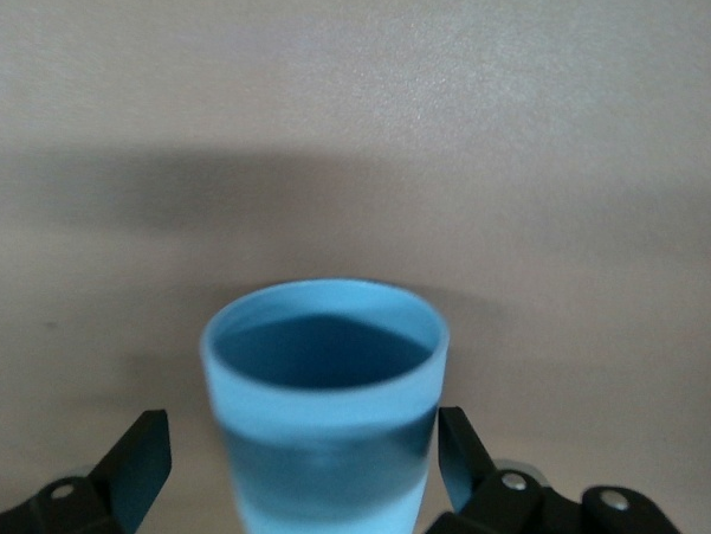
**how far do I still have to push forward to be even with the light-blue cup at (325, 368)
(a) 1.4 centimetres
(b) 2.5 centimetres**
b

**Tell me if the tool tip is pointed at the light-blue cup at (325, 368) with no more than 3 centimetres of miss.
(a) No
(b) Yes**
b

